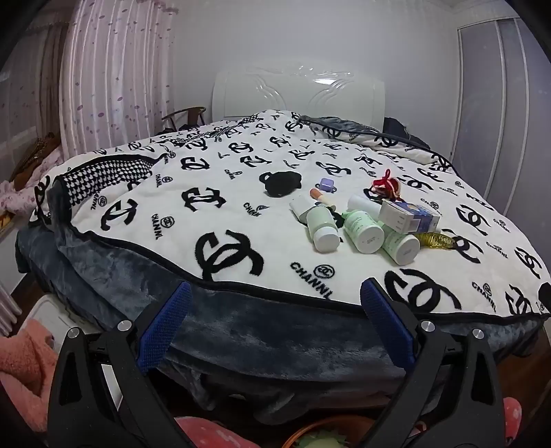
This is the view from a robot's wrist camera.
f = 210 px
Camera-to-point at [127, 104] range?
[1] 131.6 centimetres
[2] 65.0 centimetres
=> [1] 131.6 centimetres
Please give distance of the point at [295, 199] from the point at [198, 355].
[1] 31.6 centimetres
[2] 56.1 centimetres
=> [1] 31.6 centimetres
Estimate how far from the lens the point at [273, 385] is.
[1] 30.5 centimetres
[2] 18.8 centimetres
=> [2] 18.8 centimetres
How far away does the point at [198, 355] sit from the point where this was shot?
[1] 40.6 centimetres
[2] 59.4 centimetres
[3] 27.7 centimetres
[4] 18.9 centimetres
=> [4] 18.9 centimetres
Let me check the distance from the point at [213, 276] to the point at [352, 279].
[1] 26.8 centimetres
[2] 11.4 centimetres
[3] 41.2 centimetres
[4] 17.5 centimetres
=> [4] 17.5 centimetres
quick check: the point at [338, 54] or the point at [295, 199] closer to cam?
[1] the point at [295, 199]
[2] the point at [338, 54]
=> [1] the point at [295, 199]
From the viewpoint of this shot, is the point at [352, 279] under 60 centimetres away?
[1] Yes
[2] No
=> [1] Yes
camera to the point at [213, 276] distance pls
[1] 13.8 centimetres
[2] 25.5 centimetres
=> [2] 25.5 centimetres
